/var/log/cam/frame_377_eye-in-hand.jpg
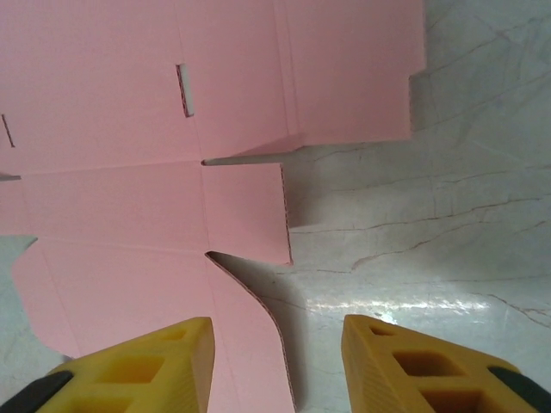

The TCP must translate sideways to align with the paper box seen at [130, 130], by 2.6 inches to the left.
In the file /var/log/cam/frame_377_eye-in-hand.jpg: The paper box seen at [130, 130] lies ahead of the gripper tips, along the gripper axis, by 3.4 inches.
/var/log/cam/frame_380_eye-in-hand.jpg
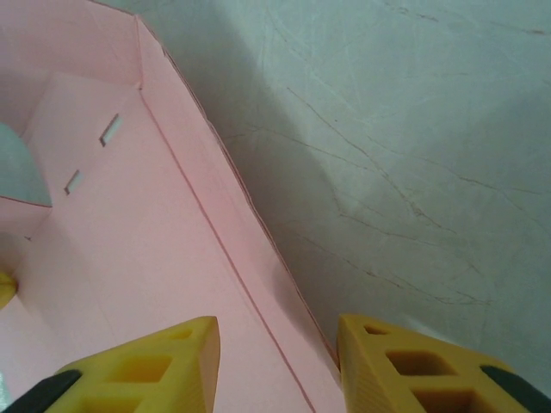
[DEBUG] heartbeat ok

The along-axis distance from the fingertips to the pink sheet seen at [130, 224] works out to 2.8 inches.
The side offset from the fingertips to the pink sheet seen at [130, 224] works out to 2.7 inches to the left.
